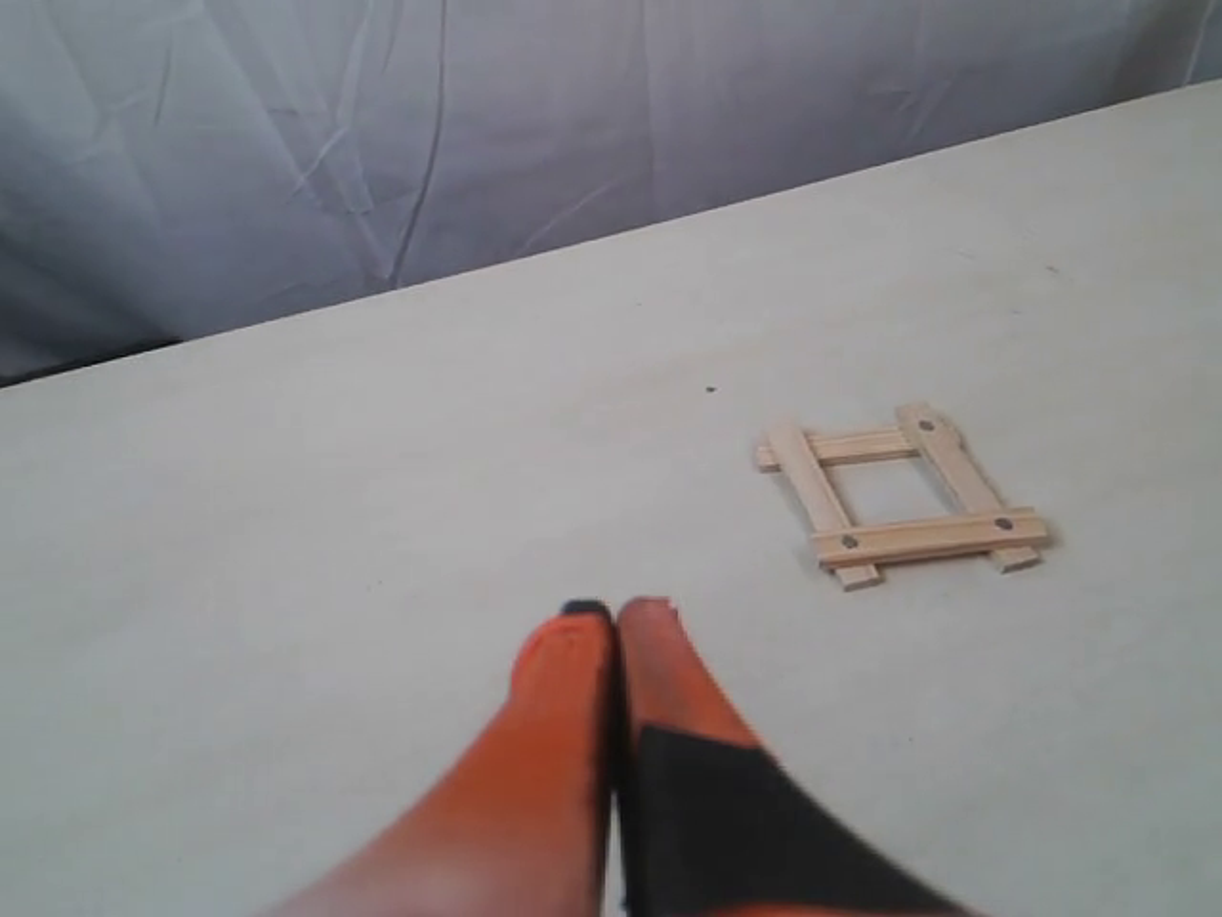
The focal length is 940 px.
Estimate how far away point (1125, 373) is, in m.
0.559
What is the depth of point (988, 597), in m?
0.443
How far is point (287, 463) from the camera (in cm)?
53.7
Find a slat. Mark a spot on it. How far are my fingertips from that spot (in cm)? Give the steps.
Where the fingertips would meet: at (621, 667), depth ≈ 12.0 cm
Slat: at (951, 535), depth ≈ 45.4 cm
Ahead = object depth - fingertip depth = 45.4 - 12.0 = 33.4 cm
Right of the fingertips ≈ 16.3 cm
Down from the fingertips ≈ 2.5 cm
Straight-line distance = √(ahead² + right² + down²) = √(33.4² + 16.3² + 2.5²) = 37.2 cm
